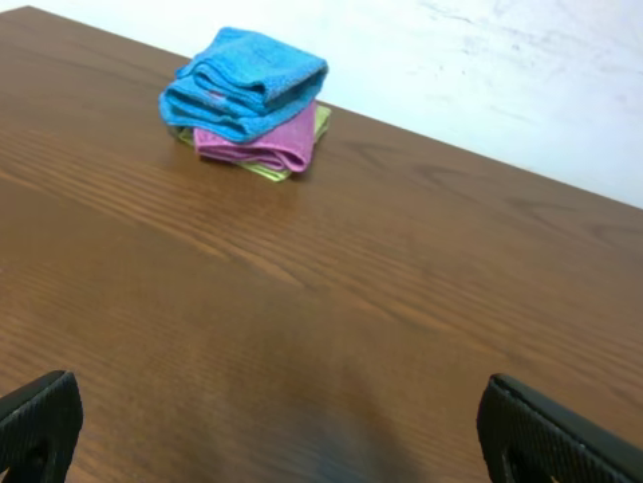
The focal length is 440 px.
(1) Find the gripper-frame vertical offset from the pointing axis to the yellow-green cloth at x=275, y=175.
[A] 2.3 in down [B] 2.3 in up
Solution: [A]
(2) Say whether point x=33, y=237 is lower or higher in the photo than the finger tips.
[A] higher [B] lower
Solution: [A]
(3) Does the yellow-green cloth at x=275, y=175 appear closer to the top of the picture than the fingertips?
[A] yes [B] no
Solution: [A]
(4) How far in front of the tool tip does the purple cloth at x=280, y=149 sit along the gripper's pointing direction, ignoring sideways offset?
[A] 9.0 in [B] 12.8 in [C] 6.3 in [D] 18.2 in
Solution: [B]
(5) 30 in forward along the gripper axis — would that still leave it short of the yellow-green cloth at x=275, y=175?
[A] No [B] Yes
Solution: [A]
